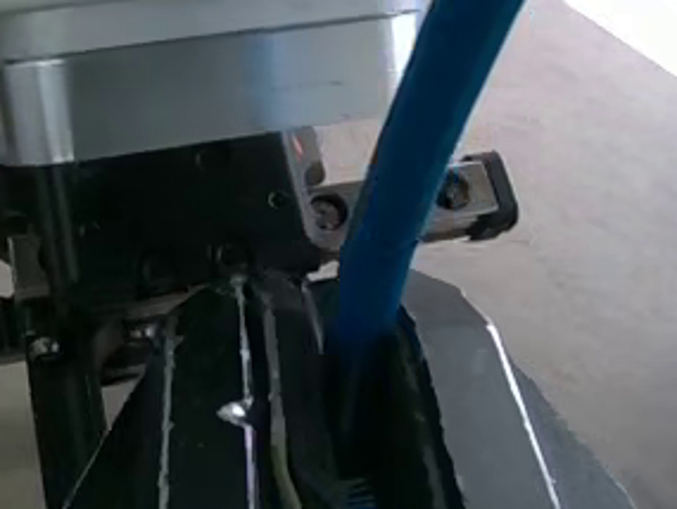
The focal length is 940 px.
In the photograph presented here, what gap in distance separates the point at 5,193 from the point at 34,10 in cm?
4.9

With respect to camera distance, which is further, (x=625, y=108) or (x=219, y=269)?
(x=625, y=108)

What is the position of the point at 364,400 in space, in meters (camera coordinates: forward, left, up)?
(0.081, -0.002, -0.012)

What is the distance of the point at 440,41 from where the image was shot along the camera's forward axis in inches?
2.57

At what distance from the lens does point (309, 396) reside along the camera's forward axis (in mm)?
73

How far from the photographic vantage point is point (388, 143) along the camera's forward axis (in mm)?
72

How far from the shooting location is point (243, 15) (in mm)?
99

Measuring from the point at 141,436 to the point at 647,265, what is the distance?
158 mm

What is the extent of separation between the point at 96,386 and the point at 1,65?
2.28 inches

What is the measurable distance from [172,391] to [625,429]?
0.13m

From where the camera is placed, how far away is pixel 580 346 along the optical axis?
0.629 ft

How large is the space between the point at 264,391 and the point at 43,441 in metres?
0.07

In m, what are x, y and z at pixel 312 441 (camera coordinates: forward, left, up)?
(0.070, 0.002, -0.014)

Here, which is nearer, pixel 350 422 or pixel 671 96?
pixel 350 422

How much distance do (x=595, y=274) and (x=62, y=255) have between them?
0.12 metres

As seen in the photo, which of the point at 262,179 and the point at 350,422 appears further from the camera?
the point at 262,179

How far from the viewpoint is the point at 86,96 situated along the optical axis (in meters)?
0.10

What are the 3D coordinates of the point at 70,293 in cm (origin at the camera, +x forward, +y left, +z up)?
(12.7, 3.7, -0.6)

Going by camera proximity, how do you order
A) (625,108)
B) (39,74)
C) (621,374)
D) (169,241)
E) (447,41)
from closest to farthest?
(447,41), (39,74), (169,241), (621,374), (625,108)

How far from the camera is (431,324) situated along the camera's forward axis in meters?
0.08

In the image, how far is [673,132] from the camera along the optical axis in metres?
0.23

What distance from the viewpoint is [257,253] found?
0.13m

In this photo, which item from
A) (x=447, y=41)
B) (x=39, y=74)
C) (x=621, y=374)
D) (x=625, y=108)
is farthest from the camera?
(x=625, y=108)
